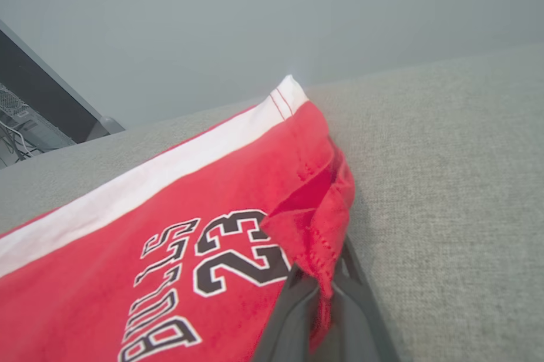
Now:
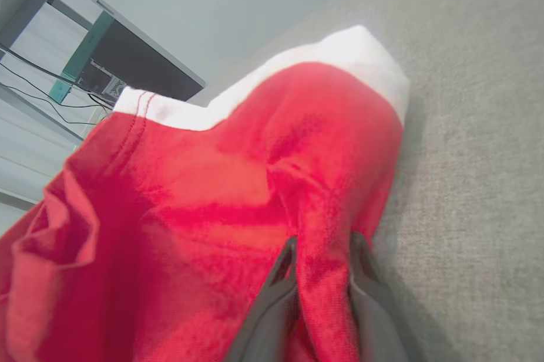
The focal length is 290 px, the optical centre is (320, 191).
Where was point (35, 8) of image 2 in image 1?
out of view
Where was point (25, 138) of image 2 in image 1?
out of view
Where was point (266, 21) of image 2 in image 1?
[184, 76]
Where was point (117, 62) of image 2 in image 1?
[0, 61]
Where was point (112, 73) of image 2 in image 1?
out of view
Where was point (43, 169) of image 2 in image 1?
out of view
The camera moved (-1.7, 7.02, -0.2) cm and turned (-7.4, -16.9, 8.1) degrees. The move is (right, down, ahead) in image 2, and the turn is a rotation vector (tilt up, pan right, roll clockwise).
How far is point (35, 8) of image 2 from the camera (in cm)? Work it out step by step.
In image 1: out of view, so can't triangulate
Estimated depth ≈ 90.5 cm
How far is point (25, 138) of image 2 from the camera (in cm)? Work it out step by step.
In image 1: out of view, so can't triangulate
Estimated depth ≈ 127.5 cm
